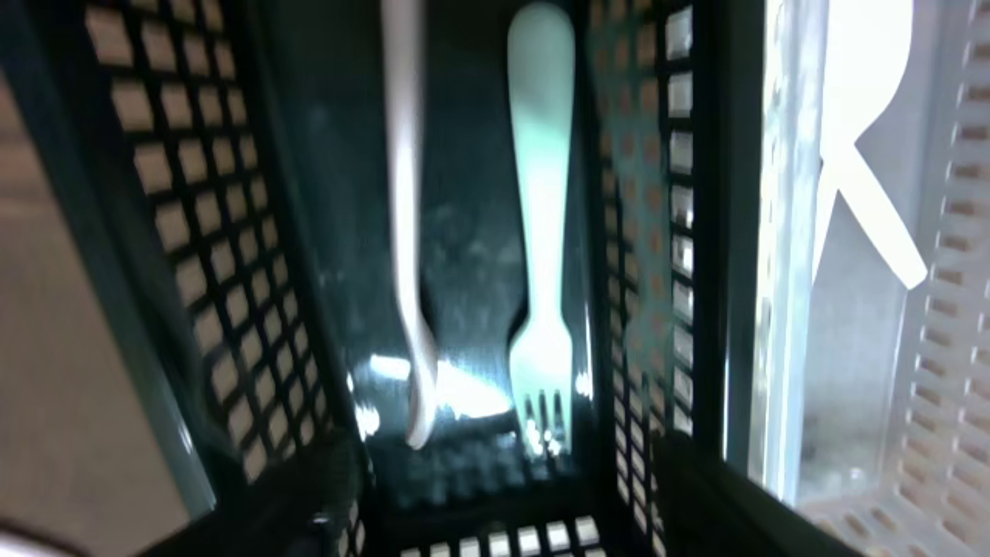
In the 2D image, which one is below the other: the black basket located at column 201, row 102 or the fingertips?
The fingertips appear below the black basket located at column 201, row 102 in the 2D image.
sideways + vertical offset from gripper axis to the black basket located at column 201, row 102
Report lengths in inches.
Shift 2.8 inches to the left and 2.3 inches up.
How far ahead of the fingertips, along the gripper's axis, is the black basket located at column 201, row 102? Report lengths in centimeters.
Around 5.7 centimeters to go.
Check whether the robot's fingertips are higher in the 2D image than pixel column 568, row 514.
Yes.
